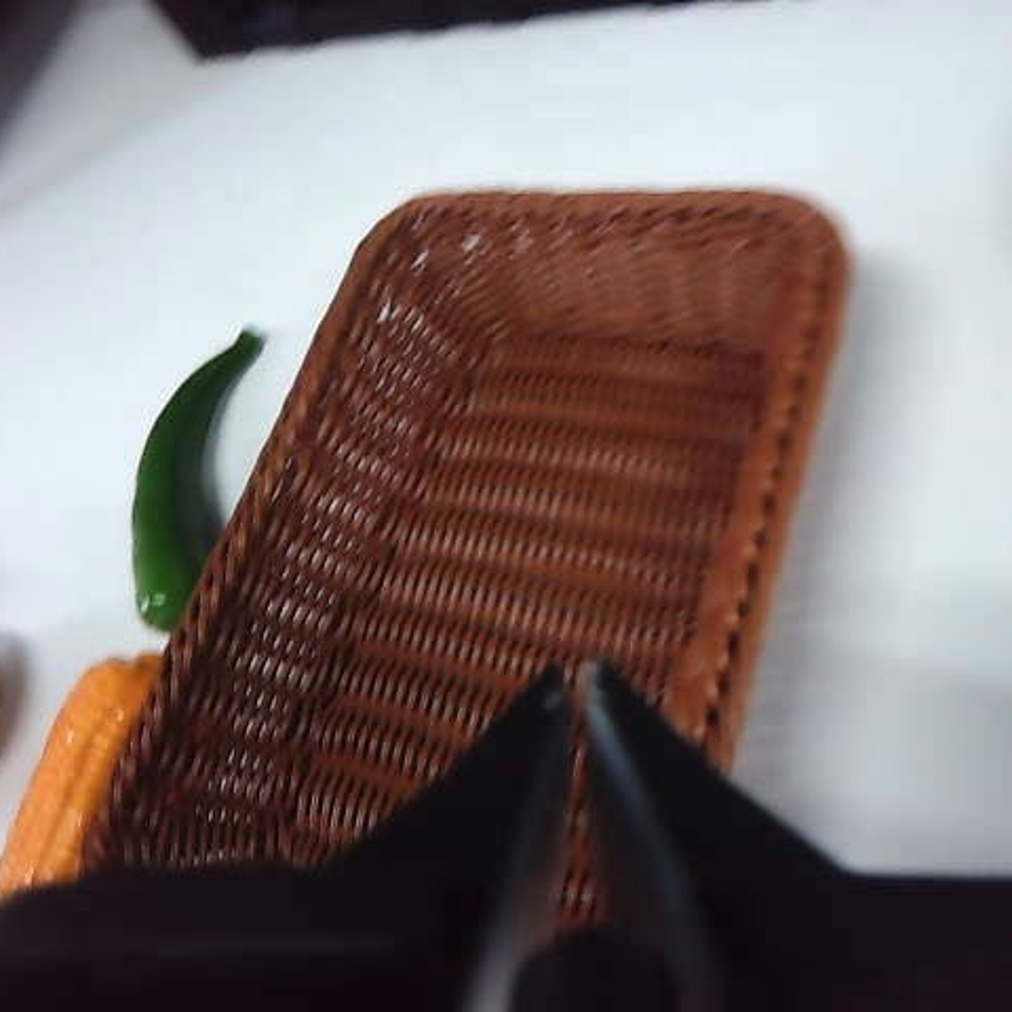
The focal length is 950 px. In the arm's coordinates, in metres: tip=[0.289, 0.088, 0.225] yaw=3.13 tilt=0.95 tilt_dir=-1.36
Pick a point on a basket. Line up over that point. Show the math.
Basket: pixel (542, 509)
Where the gripper would land: (771, 934)
Error right in the image ≈ -0.070 m
Error up in the image ≈ 0.145 m
Image right, in the arm's axes = (cos(yaw), sin(yaw)) = (cos(3.13), sin(3.13)) = (-1.000, 0.012)
Image up, in the arm's axes = (-sin(yaw), cos(yaw)) = (-0.012, -1.000)
Move = error right × image right + error up × image up = -0.070 × (-1.000, 0.012) + 0.145 × (-0.012, -1.000) = (0.068, -0.146) m
Target = tip + move = (0.289, 0.088) + (0.068, -0.146) = (0.357, -0.058) m
Distance to move = √(0.068² + (-0.146)²) = 0.161 m
Lined up before moving (within 0.02 m)? 0.161 ≥ 0.02, so no
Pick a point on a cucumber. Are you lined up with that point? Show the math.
Cucumber: pixel (173, 494)
Where the gripper would land: (771, 934)
Error right in the image ≈ -0.238 m
Error up in the image ≈ 0.177 m
Image right, in the arm's axes = (cos(yaw), sin(yaw)) = (cos(3.13), sin(3.13)) = (-1.000, 0.012)
Image up, in the arm's axes = (-sin(yaw), cos(yaw)) = (-0.012, -1.000)
Move = error right × image right + error up × image up = -0.238 × (-1.000, 0.012) + 0.177 × (-0.012, -1.000) = (0.236, -0.180) m
Target = tip + move = (0.289, 0.088) + (0.236, -0.180) = (0.525, -0.092) m
Distance to move = √(0.236² + (-0.180)²) = 0.297 m
Lined up (within 0.02 m)? 0.297 ≥ 0.02, so no
